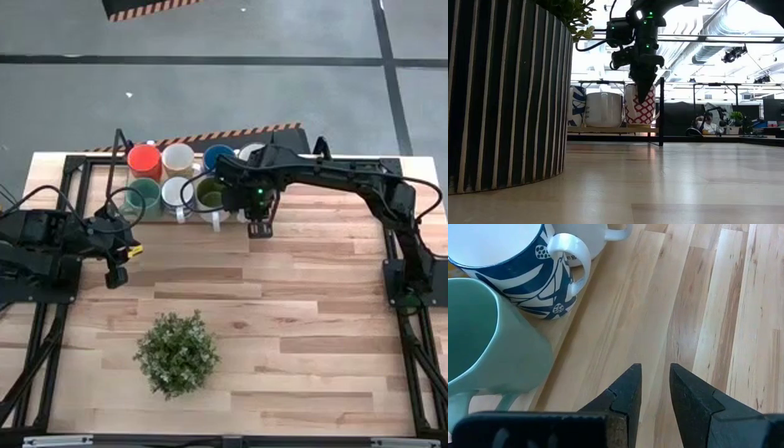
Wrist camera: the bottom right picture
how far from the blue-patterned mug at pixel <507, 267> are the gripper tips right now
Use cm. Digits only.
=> 13.8
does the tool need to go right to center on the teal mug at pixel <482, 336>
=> No
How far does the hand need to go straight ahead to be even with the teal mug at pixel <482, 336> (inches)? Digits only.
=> 3.7
